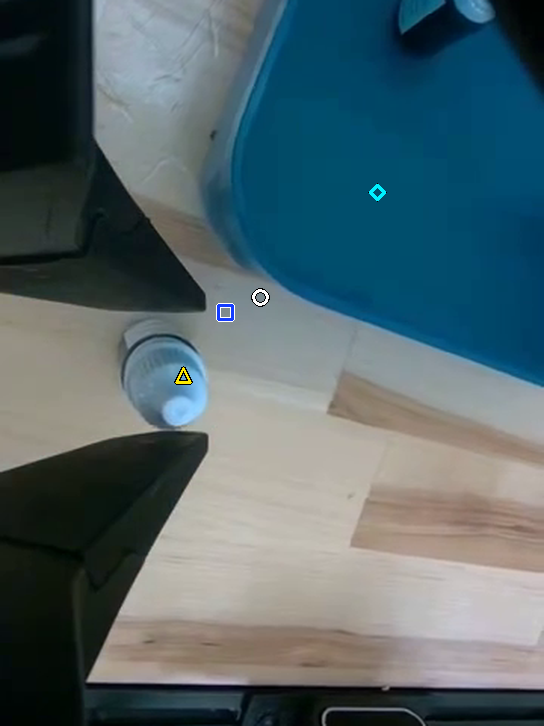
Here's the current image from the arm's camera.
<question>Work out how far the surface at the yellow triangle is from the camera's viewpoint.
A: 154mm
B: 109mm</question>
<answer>B</answer>
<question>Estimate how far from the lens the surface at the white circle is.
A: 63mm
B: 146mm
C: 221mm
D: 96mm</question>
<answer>B</answer>
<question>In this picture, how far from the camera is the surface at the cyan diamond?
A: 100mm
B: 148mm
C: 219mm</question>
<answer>B</answer>
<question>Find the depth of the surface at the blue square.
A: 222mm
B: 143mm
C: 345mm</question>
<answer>B</answer>
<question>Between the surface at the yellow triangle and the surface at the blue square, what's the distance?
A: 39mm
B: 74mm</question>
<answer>A</answer>
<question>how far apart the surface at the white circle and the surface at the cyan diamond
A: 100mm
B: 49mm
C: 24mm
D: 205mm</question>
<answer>B</answer>
